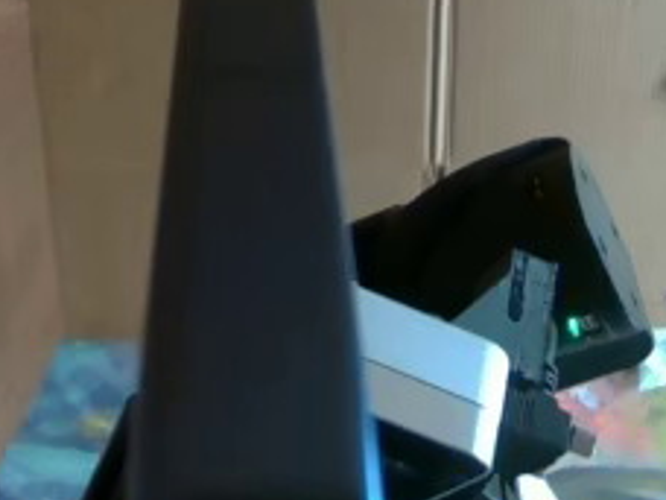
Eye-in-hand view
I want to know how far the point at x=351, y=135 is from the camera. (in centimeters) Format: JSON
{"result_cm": 103.9}
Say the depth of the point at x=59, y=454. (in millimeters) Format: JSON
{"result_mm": 1203}
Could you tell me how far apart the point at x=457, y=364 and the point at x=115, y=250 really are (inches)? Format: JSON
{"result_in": 37.6}
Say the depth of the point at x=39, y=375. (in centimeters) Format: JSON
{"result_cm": 103.0}
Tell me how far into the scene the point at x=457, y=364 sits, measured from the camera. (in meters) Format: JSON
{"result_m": 0.182}
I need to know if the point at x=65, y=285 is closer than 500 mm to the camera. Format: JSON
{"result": false}
